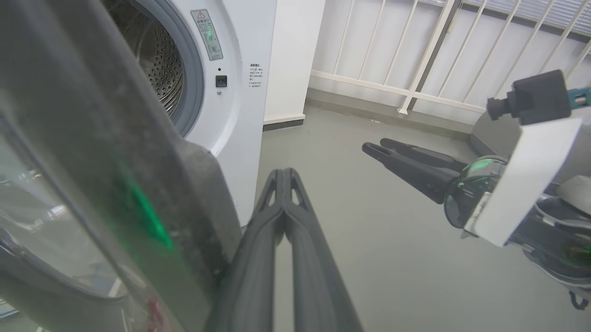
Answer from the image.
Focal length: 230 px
Say the depth of the machine seen at (240,56). (Unit: centimeters) Roughly 41.6 cm.
Distance from camera: which is greater, the surface at (299,32) or the surface at (477,107)? The surface at (477,107).
Which of these two is further from the camera: the surface at (179,123), the surface at (419,107)? The surface at (419,107).
Based on this photo, what's the distance between the surface at (419,107) and the machine seen at (240,56) (centimeters)? Roughly 184.9 cm.
What's the distance to the surface at (404,238) from the camera position (centimeters)? Roughly 81.2 cm.
